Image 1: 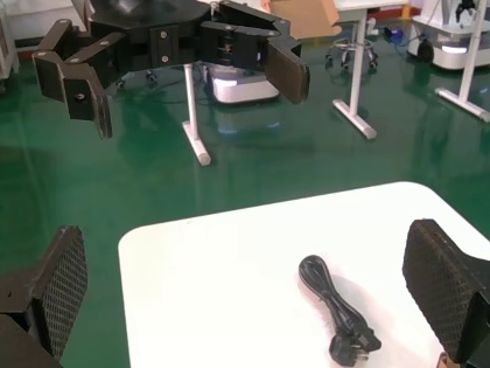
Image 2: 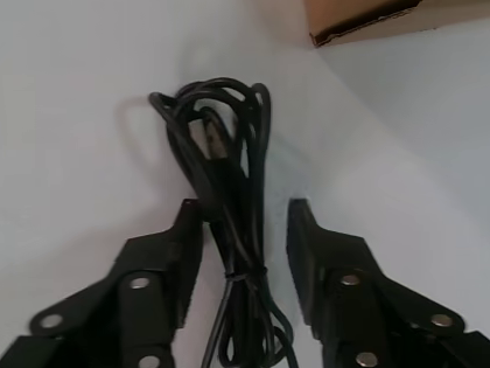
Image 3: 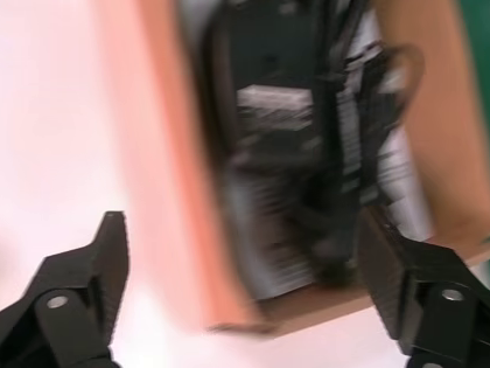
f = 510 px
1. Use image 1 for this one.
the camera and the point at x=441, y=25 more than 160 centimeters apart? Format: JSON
{"answer": true}
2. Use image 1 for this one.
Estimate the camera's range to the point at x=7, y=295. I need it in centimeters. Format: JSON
{"answer_cm": 11}
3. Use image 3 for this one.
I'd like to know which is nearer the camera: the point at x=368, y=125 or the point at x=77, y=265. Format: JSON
{"answer": "point at x=77, y=265"}
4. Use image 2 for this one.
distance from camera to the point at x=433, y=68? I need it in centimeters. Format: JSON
{"answer_cm": 24}
